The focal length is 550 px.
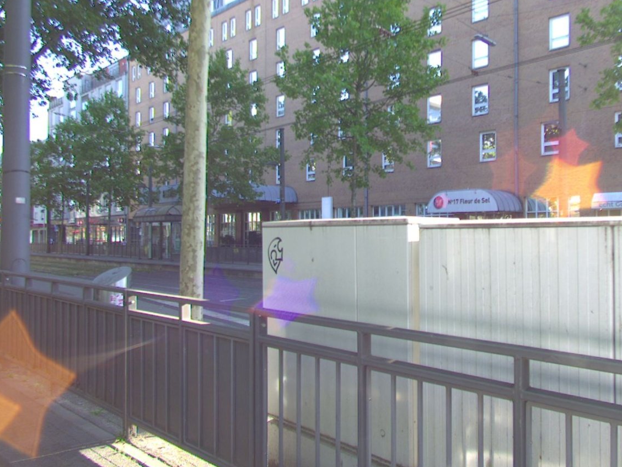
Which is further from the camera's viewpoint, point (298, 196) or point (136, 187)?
point (298, 196)

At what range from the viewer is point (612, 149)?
26.1 metres

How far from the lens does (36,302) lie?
5193mm

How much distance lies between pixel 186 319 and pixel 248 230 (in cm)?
4016

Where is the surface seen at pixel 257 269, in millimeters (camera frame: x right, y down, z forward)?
(-282, 185, 3012)

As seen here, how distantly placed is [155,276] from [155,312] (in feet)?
51.3

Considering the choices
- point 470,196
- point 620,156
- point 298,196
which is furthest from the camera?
point 298,196

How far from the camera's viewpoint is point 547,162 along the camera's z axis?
28.7 m

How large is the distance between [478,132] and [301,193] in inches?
641

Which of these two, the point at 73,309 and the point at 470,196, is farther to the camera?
the point at 470,196

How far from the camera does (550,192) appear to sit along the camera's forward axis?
2853 centimetres

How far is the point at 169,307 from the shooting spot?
439 inches

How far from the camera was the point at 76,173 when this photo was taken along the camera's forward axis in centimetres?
4050

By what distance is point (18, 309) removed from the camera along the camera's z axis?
215 inches

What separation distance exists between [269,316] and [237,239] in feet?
129

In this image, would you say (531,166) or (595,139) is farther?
(531,166)

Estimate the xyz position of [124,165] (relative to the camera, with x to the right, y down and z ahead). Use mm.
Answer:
(-13618, -4875, 41929)

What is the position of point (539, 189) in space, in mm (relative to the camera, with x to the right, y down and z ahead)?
(12462, -2316, 29013)

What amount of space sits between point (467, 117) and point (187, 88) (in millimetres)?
30579

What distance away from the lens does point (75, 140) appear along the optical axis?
40.5m

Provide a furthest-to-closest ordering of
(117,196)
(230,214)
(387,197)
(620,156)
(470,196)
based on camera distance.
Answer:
(230,214), (117,196), (387,197), (470,196), (620,156)

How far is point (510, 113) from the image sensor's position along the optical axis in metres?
30.4

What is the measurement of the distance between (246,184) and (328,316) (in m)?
19.0
